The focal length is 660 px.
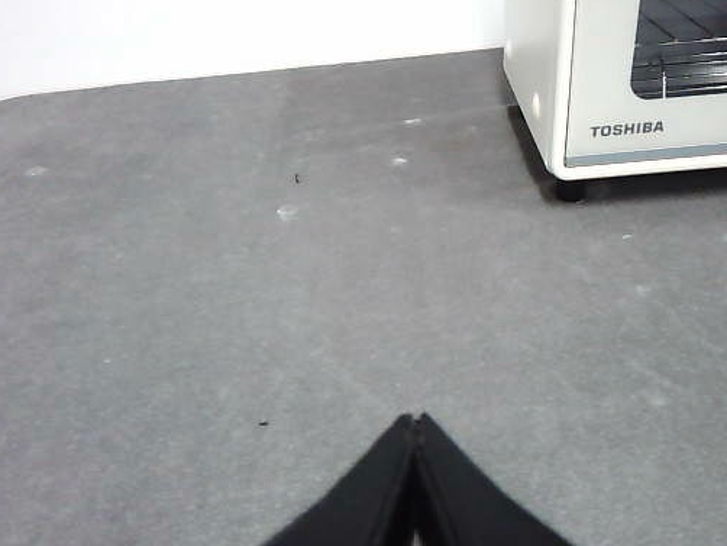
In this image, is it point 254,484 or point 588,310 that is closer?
point 254,484

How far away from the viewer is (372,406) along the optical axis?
28.1cm

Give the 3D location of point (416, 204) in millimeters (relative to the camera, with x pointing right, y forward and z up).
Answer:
(34, 427, 44)

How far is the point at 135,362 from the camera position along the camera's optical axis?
0.33 metres

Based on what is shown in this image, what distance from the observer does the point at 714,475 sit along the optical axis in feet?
0.75

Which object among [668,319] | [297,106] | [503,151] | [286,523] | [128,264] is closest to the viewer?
[286,523]

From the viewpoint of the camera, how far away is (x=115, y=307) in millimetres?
367

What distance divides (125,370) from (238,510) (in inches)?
4.31

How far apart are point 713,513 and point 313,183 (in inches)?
13.05

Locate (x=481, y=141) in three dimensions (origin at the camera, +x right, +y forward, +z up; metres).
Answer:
(0.090, 0.500, 0.100)

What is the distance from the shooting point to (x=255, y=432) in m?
0.28

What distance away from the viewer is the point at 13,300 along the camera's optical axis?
0.38 metres

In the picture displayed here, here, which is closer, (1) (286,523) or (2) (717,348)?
(1) (286,523)

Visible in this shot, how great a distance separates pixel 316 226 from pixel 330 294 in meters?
0.08

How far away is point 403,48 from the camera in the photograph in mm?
691

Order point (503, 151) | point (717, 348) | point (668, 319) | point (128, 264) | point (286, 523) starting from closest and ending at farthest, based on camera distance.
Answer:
point (286, 523)
point (717, 348)
point (668, 319)
point (128, 264)
point (503, 151)

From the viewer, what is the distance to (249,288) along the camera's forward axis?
367mm

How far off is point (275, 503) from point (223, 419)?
0.05 meters

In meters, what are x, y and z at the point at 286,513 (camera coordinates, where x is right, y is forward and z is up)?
(-0.028, 0.241, -0.088)

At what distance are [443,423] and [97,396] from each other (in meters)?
0.16

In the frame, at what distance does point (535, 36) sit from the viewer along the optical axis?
0.41 meters

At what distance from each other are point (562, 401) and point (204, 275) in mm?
215

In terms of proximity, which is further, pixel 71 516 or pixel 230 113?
pixel 230 113
